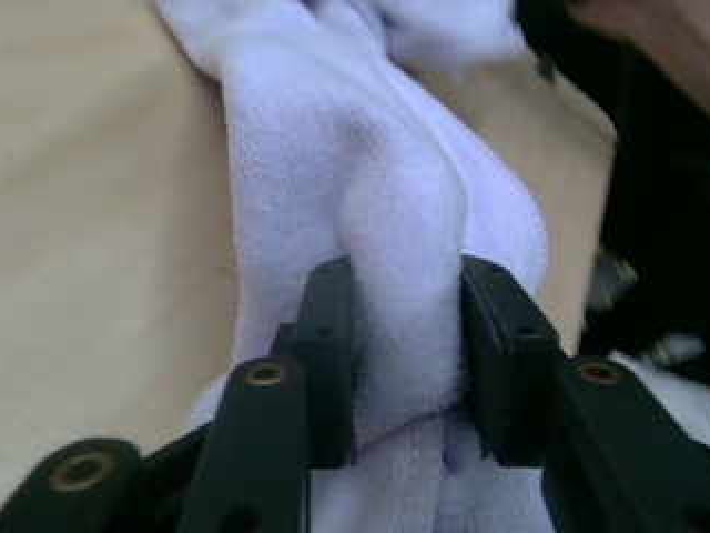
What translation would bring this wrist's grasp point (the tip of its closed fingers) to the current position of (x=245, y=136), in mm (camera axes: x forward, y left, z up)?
(1, 37, 38)

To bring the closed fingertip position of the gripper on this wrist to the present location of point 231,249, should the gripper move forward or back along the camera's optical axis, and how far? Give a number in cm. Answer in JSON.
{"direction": "forward", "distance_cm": 6.9}

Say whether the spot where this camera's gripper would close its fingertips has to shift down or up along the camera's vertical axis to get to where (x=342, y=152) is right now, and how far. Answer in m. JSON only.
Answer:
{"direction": "up", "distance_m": 0.036}

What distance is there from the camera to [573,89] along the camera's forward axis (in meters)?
0.44

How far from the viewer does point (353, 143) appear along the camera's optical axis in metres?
0.12

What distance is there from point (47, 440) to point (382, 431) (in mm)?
93

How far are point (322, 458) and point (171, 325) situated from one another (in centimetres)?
9.8

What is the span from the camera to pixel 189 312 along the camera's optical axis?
6.39 inches

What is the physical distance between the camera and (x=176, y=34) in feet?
0.74

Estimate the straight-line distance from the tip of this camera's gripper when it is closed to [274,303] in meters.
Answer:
0.03

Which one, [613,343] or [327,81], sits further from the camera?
[613,343]

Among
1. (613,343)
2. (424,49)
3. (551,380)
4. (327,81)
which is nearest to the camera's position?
(551,380)

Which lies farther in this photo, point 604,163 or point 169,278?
point 604,163

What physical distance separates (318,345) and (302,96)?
73mm

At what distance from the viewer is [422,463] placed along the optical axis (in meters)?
0.09

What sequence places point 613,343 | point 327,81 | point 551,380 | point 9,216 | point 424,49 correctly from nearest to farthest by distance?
point 551,380 < point 327,81 < point 9,216 < point 424,49 < point 613,343

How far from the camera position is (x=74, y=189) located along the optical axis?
165 millimetres

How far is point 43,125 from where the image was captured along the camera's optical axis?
17.2 cm

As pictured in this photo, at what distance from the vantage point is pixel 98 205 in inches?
6.56

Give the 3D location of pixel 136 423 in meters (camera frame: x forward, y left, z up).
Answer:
(0.138, 0.062, -0.045)

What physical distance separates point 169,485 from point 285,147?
80 millimetres

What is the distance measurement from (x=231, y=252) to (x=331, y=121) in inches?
3.17

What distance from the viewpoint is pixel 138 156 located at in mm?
185

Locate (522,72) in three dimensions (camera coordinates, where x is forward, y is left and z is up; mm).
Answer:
(402, -141, 163)

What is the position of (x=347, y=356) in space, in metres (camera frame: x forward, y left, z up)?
(0.076, 0.001, -0.014)

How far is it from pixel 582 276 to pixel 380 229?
0.23 m

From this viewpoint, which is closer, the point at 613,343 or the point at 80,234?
the point at 80,234
